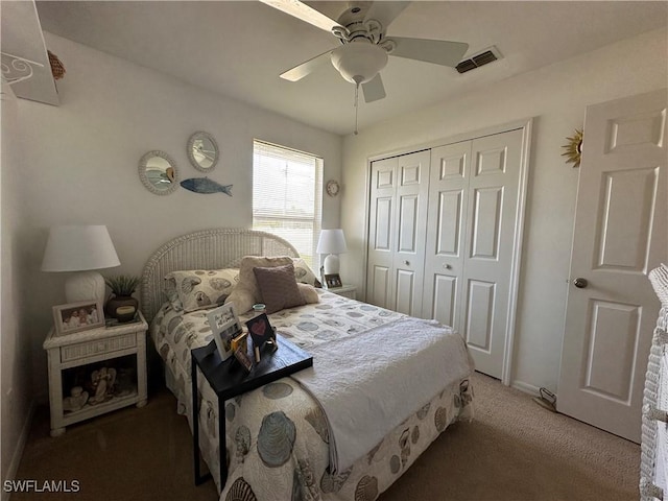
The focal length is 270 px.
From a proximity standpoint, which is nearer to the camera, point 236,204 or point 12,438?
point 12,438

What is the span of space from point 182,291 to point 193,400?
38.7 inches

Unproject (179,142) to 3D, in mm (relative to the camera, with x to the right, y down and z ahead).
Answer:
(-1359, -947, 2387)

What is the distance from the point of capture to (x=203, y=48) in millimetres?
1900

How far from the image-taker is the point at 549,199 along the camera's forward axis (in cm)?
210

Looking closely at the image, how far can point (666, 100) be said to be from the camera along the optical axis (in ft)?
5.16

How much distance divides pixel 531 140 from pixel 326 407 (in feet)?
7.98

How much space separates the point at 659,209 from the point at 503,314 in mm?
1181

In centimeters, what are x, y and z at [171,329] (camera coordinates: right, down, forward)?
(-110, 54, 185)

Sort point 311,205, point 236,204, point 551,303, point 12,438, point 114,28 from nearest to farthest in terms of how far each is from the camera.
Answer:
point 12,438 < point 114,28 < point 551,303 < point 236,204 < point 311,205

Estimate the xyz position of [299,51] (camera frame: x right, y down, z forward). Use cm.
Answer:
(-24, -138, 189)

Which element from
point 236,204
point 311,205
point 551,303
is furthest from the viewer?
point 311,205

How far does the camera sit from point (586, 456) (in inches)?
63.3

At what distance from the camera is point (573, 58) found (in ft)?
6.34

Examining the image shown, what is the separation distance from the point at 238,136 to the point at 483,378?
326 cm

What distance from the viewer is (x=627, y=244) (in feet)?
5.60

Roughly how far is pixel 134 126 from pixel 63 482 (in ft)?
7.54

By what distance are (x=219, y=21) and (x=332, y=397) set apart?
7.04 feet

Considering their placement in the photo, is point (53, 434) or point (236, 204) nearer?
point (53, 434)

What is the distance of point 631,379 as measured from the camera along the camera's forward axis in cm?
171

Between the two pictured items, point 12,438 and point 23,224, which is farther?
point 23,224

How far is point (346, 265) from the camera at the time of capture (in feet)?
12.4

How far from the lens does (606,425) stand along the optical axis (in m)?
1.80
